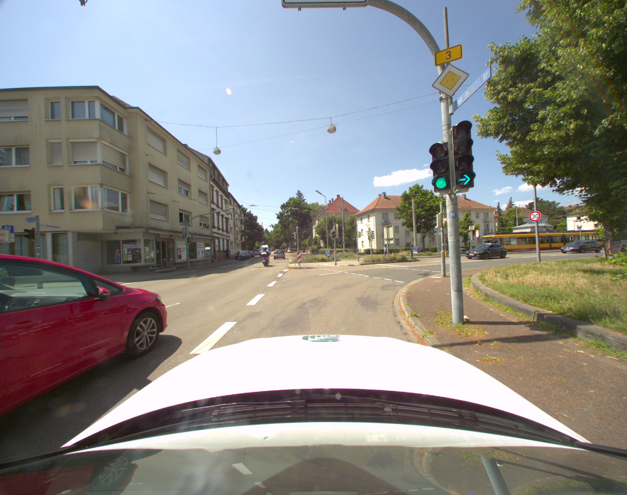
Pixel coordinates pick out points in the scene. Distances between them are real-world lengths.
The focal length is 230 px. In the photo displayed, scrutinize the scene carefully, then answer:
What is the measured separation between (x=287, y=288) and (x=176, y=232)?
15.8 m

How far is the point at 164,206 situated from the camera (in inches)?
837

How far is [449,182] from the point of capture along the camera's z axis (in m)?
4.22

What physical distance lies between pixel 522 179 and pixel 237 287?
36.9 feet

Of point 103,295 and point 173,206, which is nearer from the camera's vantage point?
point 103,295

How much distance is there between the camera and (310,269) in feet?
52.4

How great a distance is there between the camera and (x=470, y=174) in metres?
3.85

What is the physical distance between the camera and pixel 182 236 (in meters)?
21.1

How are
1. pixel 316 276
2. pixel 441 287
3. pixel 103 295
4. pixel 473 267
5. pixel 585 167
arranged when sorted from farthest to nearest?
1. pixel 473 267
2. pixel 316 276
3. pixel 585 167
4. pixel 441 287
5. pixel 103 295

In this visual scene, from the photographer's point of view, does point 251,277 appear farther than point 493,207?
No

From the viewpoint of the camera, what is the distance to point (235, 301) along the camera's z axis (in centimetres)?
679

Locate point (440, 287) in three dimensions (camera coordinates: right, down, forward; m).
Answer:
(3.92, 1.29, 7.47)

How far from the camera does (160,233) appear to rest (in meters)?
18.1

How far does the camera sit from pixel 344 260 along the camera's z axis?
2474 cm

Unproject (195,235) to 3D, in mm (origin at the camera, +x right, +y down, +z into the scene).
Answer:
(-12271, -1029, 23486)

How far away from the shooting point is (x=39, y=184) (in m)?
15.2

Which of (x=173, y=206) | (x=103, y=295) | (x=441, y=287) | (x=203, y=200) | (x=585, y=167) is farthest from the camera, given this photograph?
(x=203, y=200)

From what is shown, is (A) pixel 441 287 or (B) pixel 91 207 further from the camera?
(B) pixel 91 207

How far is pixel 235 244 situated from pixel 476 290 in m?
48.6

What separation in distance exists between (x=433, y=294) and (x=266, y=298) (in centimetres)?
482

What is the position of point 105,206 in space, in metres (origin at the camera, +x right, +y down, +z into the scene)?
(-14.34, -2.62, 15.81)

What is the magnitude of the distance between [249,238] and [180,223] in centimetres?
4911

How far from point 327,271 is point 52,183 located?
18.6 metres
